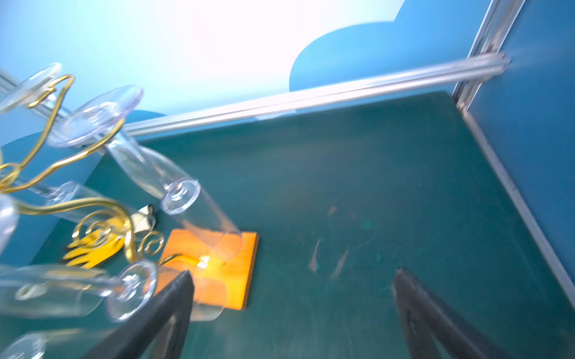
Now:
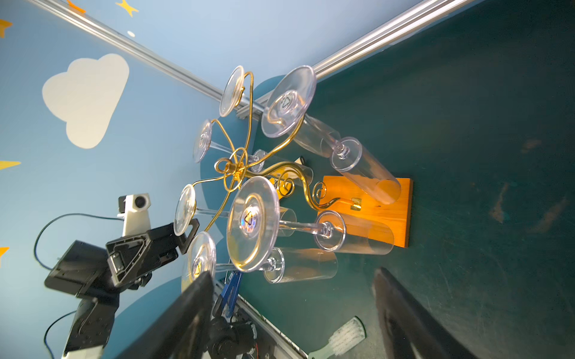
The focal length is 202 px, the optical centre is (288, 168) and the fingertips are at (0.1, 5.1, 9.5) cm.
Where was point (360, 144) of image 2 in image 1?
[198, 186]
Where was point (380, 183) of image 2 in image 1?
[224, 236]
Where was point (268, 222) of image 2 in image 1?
out of view
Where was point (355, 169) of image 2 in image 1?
[196, 217]
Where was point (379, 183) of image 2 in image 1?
[223, 237]
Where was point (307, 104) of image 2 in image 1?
[121, 116]
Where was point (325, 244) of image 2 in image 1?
[118, 311]
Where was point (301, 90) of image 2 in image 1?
[120, 101]
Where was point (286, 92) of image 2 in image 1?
[103, 104]
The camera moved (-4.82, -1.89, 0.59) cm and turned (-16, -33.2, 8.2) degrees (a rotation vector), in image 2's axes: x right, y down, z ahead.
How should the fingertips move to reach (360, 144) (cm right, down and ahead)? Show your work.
In image 1: (198, 186)
Lens distortion: small
With the camera's turn undone = (198, 186) rotated by (16, 33.2, -8.2) degrees = (320, 132)
Shift in x = 320 - 360 = -40 px
Pixels from centre = 320 - 288 = 32 px
Depth = (focal length × move right - pixels from centre × move ahead) / shift = (202 × (-4.82) - 32 × 0.59) / (-40) = (-973.64 - 18.88) / (-40) = -992.52 / (-40) = 24.8 cm
Right of the camera ≈ 8.8 cm
Down from the camera ≈ -2.7 cm
Offset = (right, down, depth) - fingertips = (8.8, -2.7, 24.8) - (0.1, 5.1, 9.5) = (8.7, -7.8, 15.3) cm
If I closed now, would that point be between the fingertips? no
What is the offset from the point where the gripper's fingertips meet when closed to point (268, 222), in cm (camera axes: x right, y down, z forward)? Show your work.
In image 1: out of view, so can't triangulate
Depth by eye ≈ 15.4 cm
Right of the camera ≈ -1.5 cm
Down from the camera ≈ 3.9 cm
Offset = (right, down, depth) - fingertips = (-1.5, 3.9, 15.4) - (0.1, 5.1, 9.5) = (-1.6, -1.2, 5.9) cm
If I closed now, would that point be between the fingertips? no
